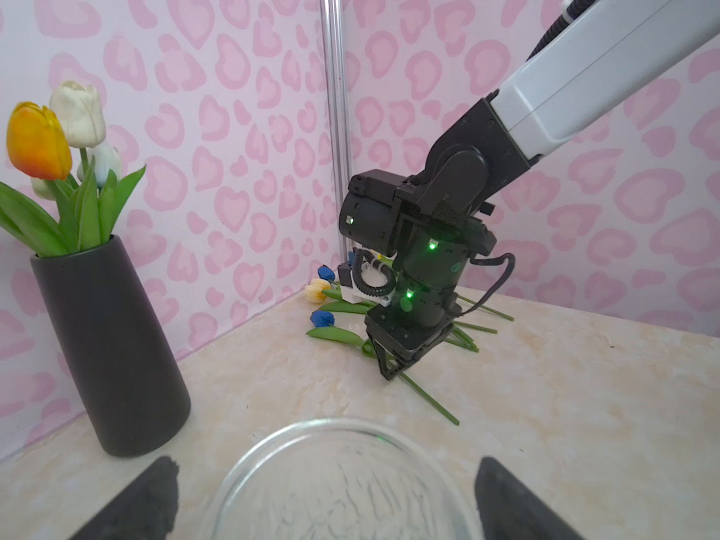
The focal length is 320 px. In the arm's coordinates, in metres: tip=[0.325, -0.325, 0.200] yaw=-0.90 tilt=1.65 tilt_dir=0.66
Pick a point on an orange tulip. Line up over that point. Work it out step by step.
Orange tulip: at (36, 141)
Where the gripper would land: below the image
Offset right in the image ≈ -0.174 m
Offset up in the image ≈ 0.165 m
Image right, in the arm's axes = (cos(yaw), sin(yaw)) = (cos(-0.90), sin(-0.90)) = (0.622, -0.783)
Image up, in the arm's axes = (-sin(yaw), cos(yaw)) = (0.783, 0.622)
Move = offset right × image right + offset up × image up = -0.174 × (0.622, -0.783) + 0.165 × (0.783, 0.622) = (0.021, 0.239) m
Goal = tip + move = (0.325, -0.325) + (0.021, 0.239) = (0.346, -0.086) m
Length of the move = √(0.021² + 0.239²) = 0.240 m
Already lined up (within 0.02 m)? 0.240 ≥ 0.02, so no
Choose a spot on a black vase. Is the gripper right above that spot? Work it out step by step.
Black vase: at (104, 319)
Where the gripper would land: below the image
Offset right in the image ≈ -0.204 m
Offset up in the image ≈ 0.205 m
Image right, in the arm's axes = (cos(yaw), sin(yaw)) = (cos(-0.90), sin(-0.90)) = (0.622, -0.783)
Image up, in the arm's axes = (-sin(yaw), cos(yaw)) = (0.783, 0.622)
Move = offset right × image right + offset up × image up = -0.204 × (0.622, -0.783) + 0.205 × (0.783, 0.622) = (0.034, 0.287) m
Goal = tip + move = (0.325, -0.325) + (0.034, 0.287) = (0.359, -0.038) m
Length of the move = √(0.034² + 0.287²) = 0.289 m
Lined up (within 0.02 m)? 0.289 ≥ 0.02, so no
